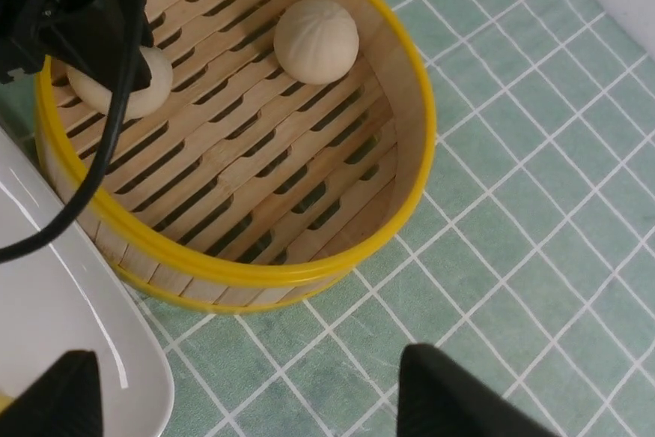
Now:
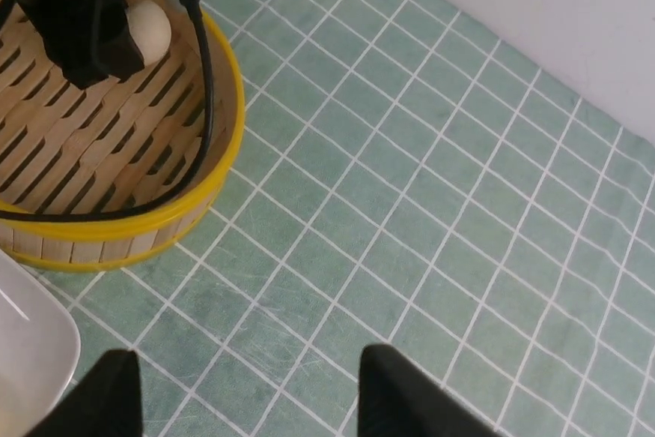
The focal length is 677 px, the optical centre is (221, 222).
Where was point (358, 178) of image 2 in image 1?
[536, 273]
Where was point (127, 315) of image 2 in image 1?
[231, 375]
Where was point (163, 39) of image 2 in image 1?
[347, 57]
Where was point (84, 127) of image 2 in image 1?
[232, 138]
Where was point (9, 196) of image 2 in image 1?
[129, 200]
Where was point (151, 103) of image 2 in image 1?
[314, 127]
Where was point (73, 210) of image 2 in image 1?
[198, 235]
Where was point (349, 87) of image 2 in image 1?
[544, 158]
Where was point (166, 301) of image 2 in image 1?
[279, 369]
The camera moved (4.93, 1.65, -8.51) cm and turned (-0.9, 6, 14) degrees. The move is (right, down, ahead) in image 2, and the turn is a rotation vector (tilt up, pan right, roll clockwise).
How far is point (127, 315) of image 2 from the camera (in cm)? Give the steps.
Match in image 1: (231, 375)
Lens distortion: small
Corrected for the turn = (231, 375) rotated by (0.9, -6, -14) degrees = (196, 366)
Disparity in x = 196 - 127 = 69 px
Pixels from centre = 196 - 221 = -25 px
Depth = (focal length × move right - pixels from centre × move ahead) / disparity = (677 × 4.93 - (-25) × (-8.51)) / 69 = (3337.61 - 212.75) / 69 = 3124.86 / 69 = 45.3 cm
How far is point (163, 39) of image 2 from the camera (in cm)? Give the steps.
Match in image 1: (347, 57)
Lens distortion: small
Corrected for the turn = (347, 57) rotated by (0.9, -6, -14) degrees = (231, 31)
Disparity in x = 231 - 163 = 68 px
Pixels from centre = 231 - 221 = 10 px
Depth = (focal length × move right - pixels from centre × move ahead) / disparity = (677 × 4.93 - 10 × (-8.51)) / 68 = (3337.61 - (-85.1)) / 68 = 3422.71 / 68 = 50.3 cm
